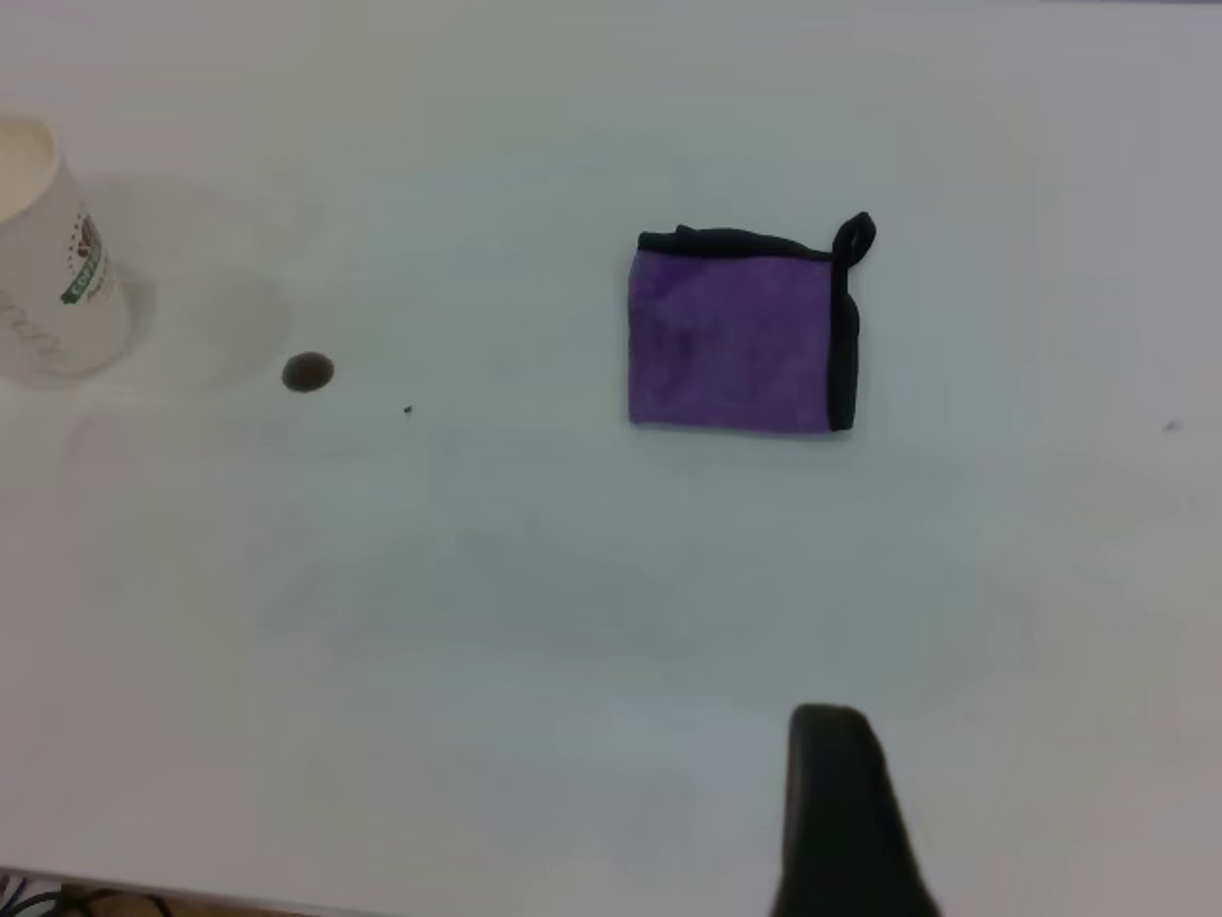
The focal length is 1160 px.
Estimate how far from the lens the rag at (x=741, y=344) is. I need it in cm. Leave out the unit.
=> 58.6
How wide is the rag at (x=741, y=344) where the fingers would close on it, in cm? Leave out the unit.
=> 11.6
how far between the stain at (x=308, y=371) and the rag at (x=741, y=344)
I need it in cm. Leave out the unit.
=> 22.4
